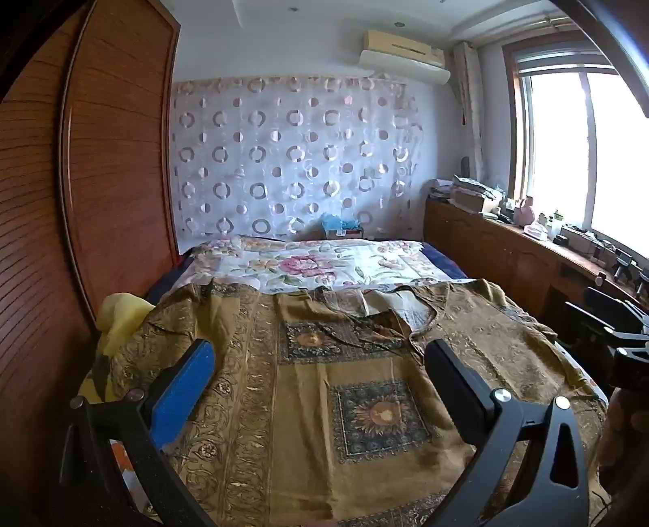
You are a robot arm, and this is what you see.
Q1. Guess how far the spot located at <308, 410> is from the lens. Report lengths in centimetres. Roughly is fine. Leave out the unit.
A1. 22

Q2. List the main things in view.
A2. bed, patterned cloth, wooden cabinets, air conditioner, window, black grippers

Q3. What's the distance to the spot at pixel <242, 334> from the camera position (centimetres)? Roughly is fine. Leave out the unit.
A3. 30

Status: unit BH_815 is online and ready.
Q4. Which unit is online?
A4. BH_815

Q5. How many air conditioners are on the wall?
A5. one

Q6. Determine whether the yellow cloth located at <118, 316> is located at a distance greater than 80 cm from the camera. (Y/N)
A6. N.

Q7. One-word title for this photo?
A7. Bedroom

